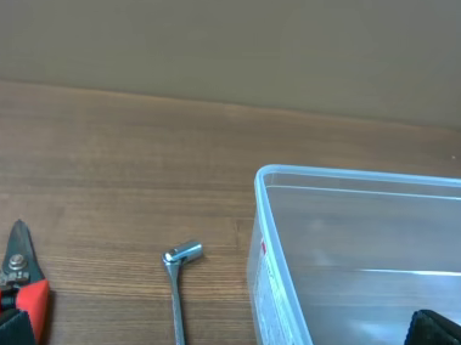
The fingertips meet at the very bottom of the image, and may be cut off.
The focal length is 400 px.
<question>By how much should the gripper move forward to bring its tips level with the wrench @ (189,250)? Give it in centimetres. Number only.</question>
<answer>20.1</answer>
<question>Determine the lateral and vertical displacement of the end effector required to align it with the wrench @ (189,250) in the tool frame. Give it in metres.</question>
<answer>0.028 to the left; 0.117 down</answer>
